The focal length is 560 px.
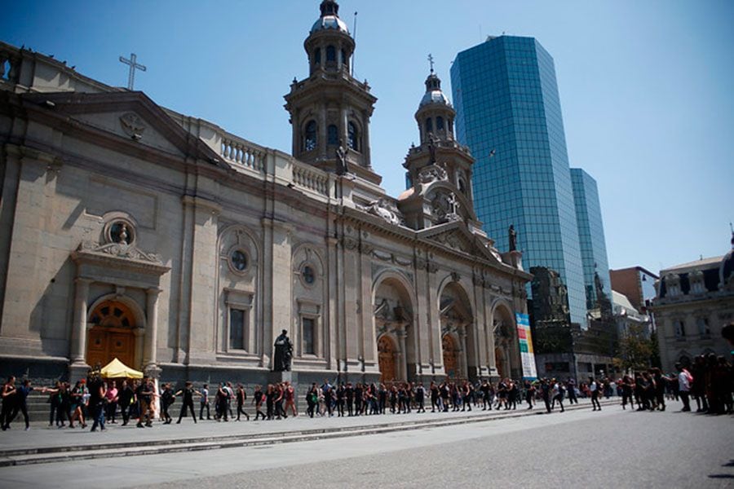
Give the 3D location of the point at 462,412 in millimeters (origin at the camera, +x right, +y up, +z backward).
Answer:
(4796, -8501, -28219)

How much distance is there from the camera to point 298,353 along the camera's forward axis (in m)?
30.2

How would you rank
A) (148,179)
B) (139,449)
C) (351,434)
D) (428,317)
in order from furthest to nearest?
(428,317)
(148,179)
(351,434)
(139,449)

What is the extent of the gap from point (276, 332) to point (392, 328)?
37.1 feet

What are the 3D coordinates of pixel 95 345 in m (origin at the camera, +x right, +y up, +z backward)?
(-10.94, -4.06, -22.55)

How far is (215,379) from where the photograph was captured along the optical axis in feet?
83.4

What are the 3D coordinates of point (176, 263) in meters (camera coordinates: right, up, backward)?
(-8.68, -0.87, -25.48)

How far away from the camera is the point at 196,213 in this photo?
26.7 m

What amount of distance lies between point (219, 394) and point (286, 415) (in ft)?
12.6

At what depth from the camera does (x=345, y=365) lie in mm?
32281

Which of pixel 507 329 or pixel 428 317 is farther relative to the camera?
pixel 507 329

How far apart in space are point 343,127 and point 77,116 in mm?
25460

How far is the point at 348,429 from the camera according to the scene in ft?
56.8

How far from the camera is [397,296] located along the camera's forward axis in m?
39.5

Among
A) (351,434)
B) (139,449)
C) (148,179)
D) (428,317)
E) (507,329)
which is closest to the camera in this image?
(139,449)

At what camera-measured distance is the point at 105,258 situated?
22.4 meters

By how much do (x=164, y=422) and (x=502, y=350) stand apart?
36495 mm

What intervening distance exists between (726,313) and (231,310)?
6831 cm

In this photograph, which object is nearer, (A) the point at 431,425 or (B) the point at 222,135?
(A) the point at 431,425

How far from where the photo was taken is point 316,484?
23.3 ft

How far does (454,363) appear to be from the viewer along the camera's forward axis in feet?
146

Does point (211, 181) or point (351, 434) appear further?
point (211, 181)

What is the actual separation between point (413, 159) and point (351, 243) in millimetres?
25911
